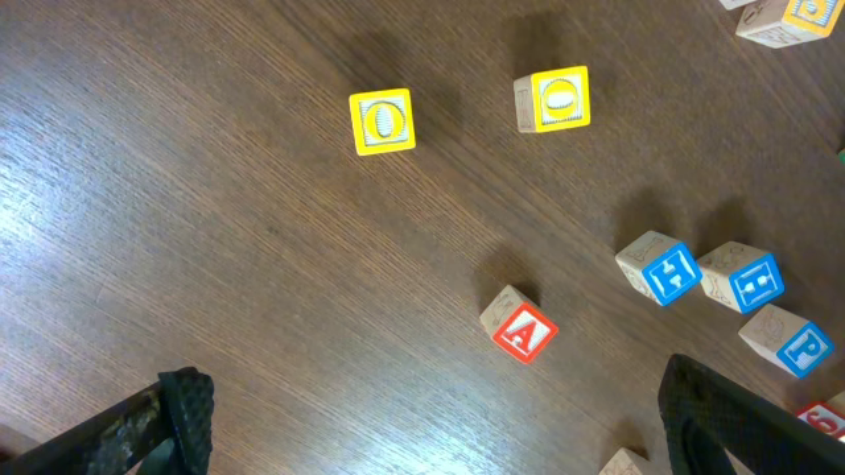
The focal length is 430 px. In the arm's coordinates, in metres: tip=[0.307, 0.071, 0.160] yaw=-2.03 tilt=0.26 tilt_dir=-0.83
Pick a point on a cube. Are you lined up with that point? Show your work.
Cube: at (655, 261)
Spot straight below the gripper: (394, 233)
Error right in the image: about 0.151 m
Error up in the image: about -0.012 m
Image right, in the arm's axes = (cos(yaw), sin(yaw)) = (cos(-2.03), sin(-2.03)) = (-0.443, -0.896)
Image up, in the arm's axes = (-sin(yaw), cos(yaw)) = (0.896, -0.443)
Move = error right * image right + error up * image up = 0.151 * (-0.443, -0.896) + (-0.012) * (0.896, -0.443) = (-0.078, -0.130) m
Target = tip + move = (0.307, 0.071) + (-0.078, -0.130) = (0.229, -0.059) m
Distance to move = sqrt((-0.078)^2 + (-0.130)^2) = 0.152 m
Lined up (within 0.02 m)? 0.152 >= 0.02, so no
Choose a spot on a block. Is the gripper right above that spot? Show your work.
Block: at (552, 91)
Spot straight below the gripper: (394, 233)
Error right in the image: about 0.080 m
Error up in the image: about 0.081 m
Image right, in the arm's axes = (cos(yaw), sin(yaw)) = (cos(-2.03), sin(-2.03)) = (-0.443, -0.896)
Image up, in the arm's axes = (-sin(yaw), cos(yaw)) = (0.896, -0.443)
Move = error right * image right + error up * image up = 0.080 * (-0.443, -0.896) + 0.081 * (0.896, -0.443) = (0.037, -0.108) m
Target = tip + move = (0.307, 0.071) + (0.037, -0.108) = (0.344, -0.037) m
Distance to move = sqrt(0.037^2 + (-0.108)^2) = 0.114 m
Lined up (within 0.02 m)? 0.114 >= 0.02, so no
